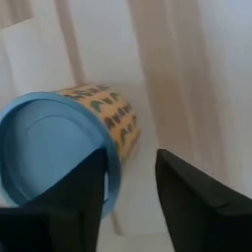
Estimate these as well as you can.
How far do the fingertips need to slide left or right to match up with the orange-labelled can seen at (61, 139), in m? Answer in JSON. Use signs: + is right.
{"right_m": -0.031}

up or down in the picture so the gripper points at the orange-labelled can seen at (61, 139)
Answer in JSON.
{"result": "up"}

